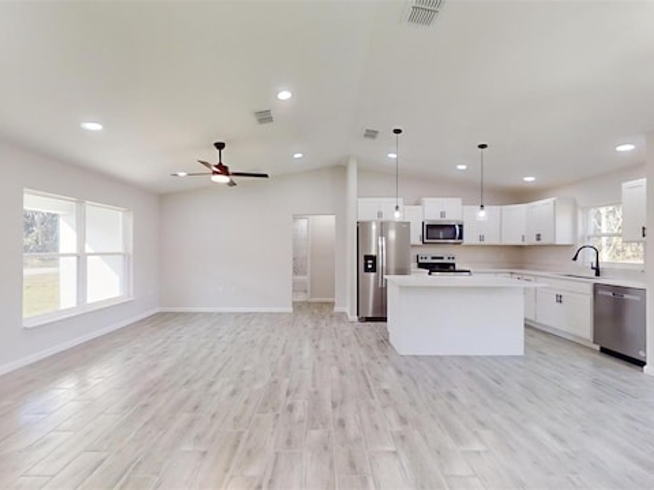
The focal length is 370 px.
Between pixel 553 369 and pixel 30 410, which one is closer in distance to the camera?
pixel 30 410

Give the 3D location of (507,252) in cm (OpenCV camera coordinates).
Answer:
(362, 15, 752)

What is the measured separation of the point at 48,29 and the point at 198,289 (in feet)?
19.2

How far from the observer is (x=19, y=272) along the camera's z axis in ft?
13.2

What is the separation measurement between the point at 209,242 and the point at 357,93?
472cm

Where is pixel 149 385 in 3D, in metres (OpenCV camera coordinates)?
(-1.71, 1.35, 3.51)

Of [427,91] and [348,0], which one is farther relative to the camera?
[427,91]

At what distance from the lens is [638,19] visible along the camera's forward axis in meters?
2.37

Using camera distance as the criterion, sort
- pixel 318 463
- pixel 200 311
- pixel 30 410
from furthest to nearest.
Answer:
pixel 200 311 → pixel 30 410 → pixel 318 463

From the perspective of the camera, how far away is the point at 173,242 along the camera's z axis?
7545 mm

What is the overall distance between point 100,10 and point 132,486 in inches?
108

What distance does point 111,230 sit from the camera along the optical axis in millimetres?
6192

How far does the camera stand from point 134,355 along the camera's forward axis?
4482mm

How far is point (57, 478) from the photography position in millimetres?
2091

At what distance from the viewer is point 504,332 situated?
466 cm

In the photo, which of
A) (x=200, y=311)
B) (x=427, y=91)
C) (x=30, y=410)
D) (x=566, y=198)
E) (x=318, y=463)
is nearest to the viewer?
(x=318, y=463)

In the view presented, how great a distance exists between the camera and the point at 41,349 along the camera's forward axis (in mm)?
4329

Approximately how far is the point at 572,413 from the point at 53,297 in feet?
19.1

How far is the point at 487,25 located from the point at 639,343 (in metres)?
3.78

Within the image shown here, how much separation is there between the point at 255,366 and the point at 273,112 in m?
2.88

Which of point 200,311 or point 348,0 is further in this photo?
point 200,311

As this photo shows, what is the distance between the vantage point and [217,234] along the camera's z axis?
7574 millimetres

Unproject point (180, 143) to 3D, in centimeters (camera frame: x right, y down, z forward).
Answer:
(-184, -127, 461)
